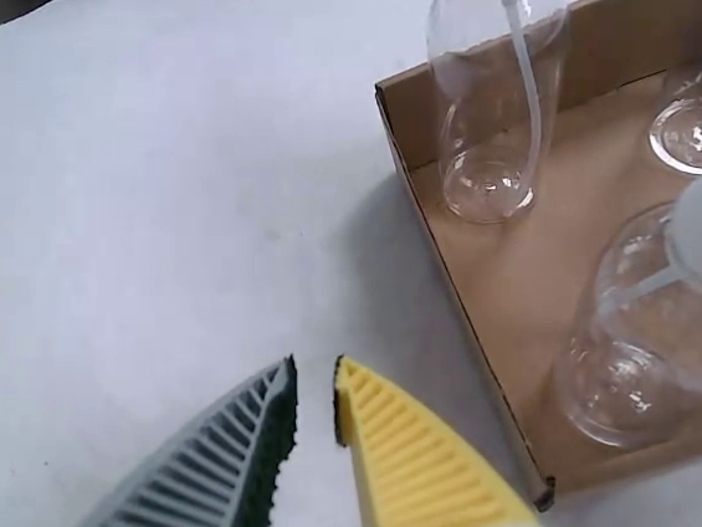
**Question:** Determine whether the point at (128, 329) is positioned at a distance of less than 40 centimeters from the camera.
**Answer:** Yes.

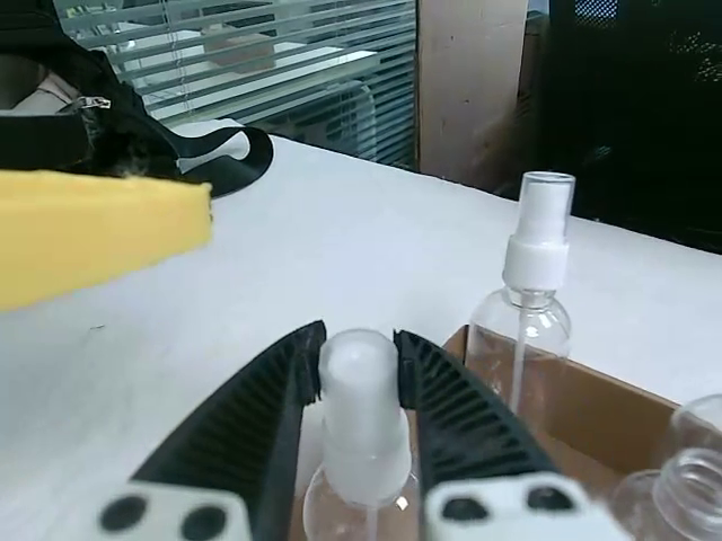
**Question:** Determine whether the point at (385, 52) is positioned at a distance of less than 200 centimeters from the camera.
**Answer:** Yes.

